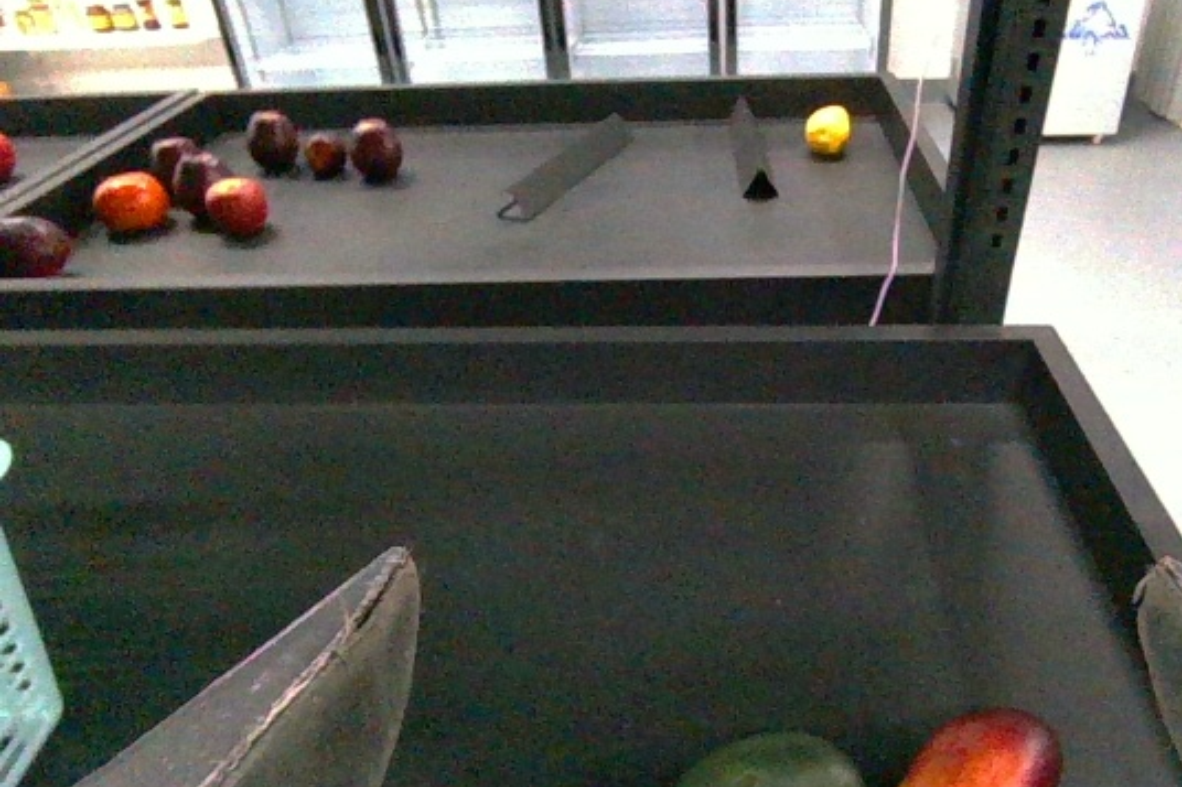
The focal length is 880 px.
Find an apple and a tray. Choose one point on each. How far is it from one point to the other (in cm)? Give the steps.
Apple: pixel (237, 203), depth ≈ 112.0 cm
Tray: pixel (689, 543), depth ≈ 66.5 cm
Offset across the image ≈ 68.8 cm
Depth offset = 112.0 - 66.5 = 45.5 cm
Distance = sqrt(offset across the image^2 + depth offset^2) = sqrt(68.8^2 + 45.5^2) = 82.5 cm
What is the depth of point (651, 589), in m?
0.626
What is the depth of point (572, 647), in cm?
58.1
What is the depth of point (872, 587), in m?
0.626
